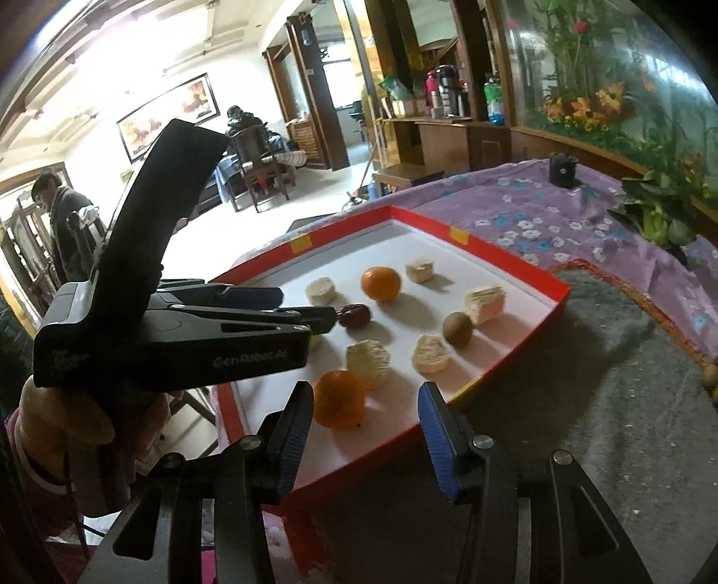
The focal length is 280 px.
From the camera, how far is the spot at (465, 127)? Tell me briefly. Maybe 115.9 cm.
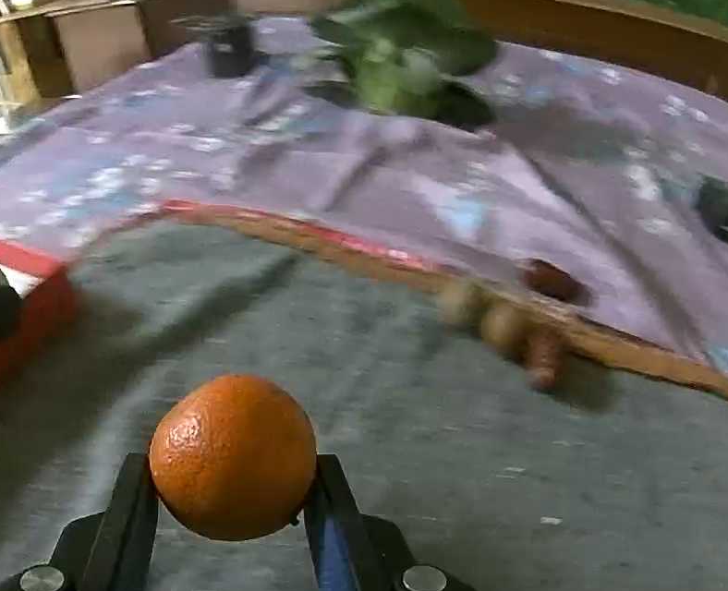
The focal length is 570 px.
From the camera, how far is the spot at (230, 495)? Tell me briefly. Maybe 9.5 cm.
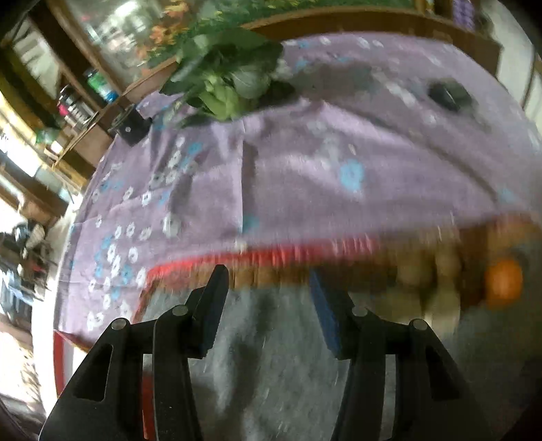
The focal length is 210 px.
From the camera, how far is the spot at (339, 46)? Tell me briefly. Maybe 28.9 cm.
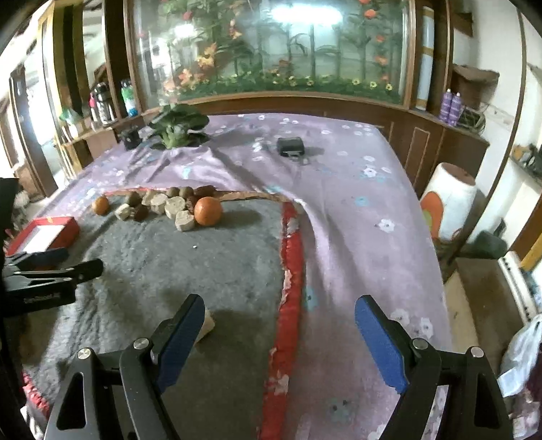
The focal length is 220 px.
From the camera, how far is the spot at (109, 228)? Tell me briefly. Maybe 27.7 cm.
